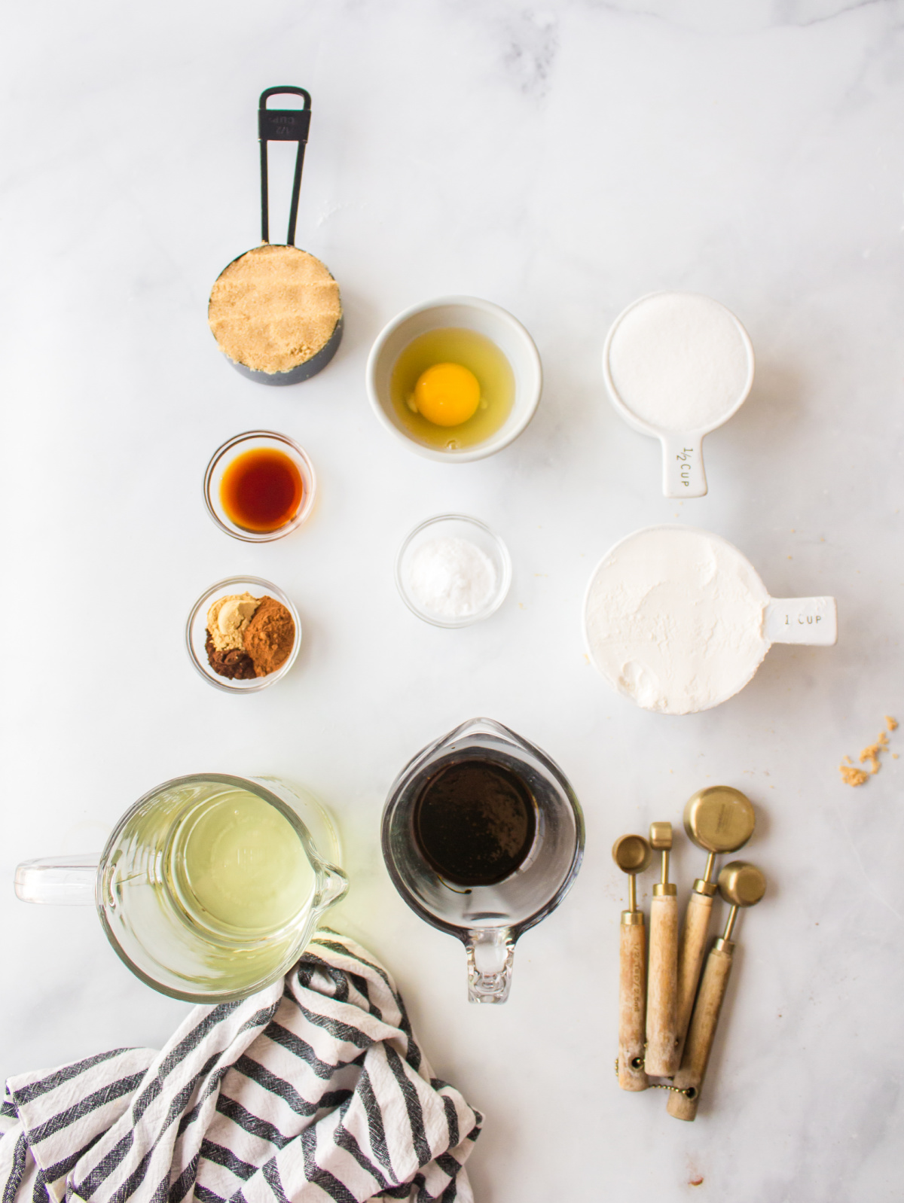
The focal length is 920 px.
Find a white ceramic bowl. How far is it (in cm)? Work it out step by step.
Location: (465, 320)
Endpoints: (370, 355), (542, 382)
Apparent size = sqrt((542 - 370)^2 + (382 - 355)^2) = 174 px
Actual size ≈ 9.8 cm
Distance = focal length * actual size / apparent size = 920 * 9.8 / 174 = 51.8 cm
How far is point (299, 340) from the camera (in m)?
0.518
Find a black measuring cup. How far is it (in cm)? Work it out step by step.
Location: (300, 135)
Endpoints: (281, 89), (290, 382)
Apparent size = sqrt((290 - 281)^2 + (382 - 89)^2) = 293 px
Actual size ≈ 17.0 cm
Distance = focal length * actual size / apparent size = 920 * 17.0 / 293 = 53.4 cm
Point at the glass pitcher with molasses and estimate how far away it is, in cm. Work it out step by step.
Location: (481, 843)
Endpoints: (474, 718), (491, 1000)
Apparent size = sqrt((491 - 474)^2 + (1000 - 718)^2) = 283 px
Actual size ≈ 14.8 cm
Distance = focal length * actual size / apparent size = 920 * 14.8 / 283 = 48.1 cm
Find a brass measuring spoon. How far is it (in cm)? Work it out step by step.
Location: (714, 836)
Endpoints: (680, 1053), (726, 786)
Apparent size = sqrt((726 - 680)^2 + (1053 - 786)^2) = 271 px
Actual size ≈ 15.6 cm
Distance = focal length * actual size / apparent size = 920 * 15.6 / 271 = 53.0 cm
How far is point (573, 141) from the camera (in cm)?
55.2
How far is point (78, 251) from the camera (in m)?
0.564
